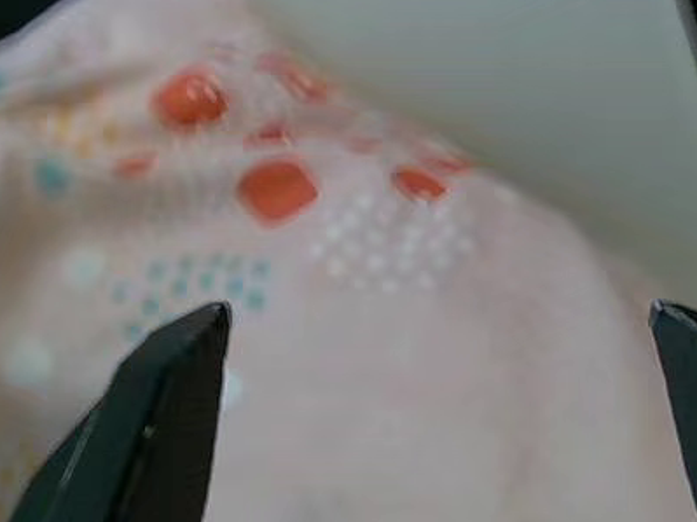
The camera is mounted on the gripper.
Weighing the spot at pixel (27, 515) against the spot at pixel (105, 4) for camera distance, the nearer is the spot at pixel (27, 515).
Seen from the camera, the spot at pixel (77, 60) lies at a depth of 35 cm.
Measured point to point, the spot at pixel (77, 60) and the spot at pixel (558, 301) are 26 cm apart.
Measured from the camera, the spot at pixel (551, 250) is 26 cm away.
